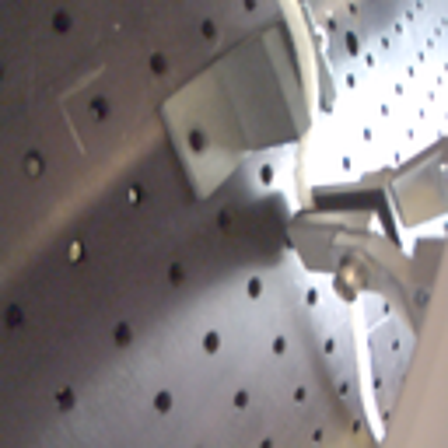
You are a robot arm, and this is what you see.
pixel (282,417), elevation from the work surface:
0cm
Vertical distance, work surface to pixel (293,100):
3cm
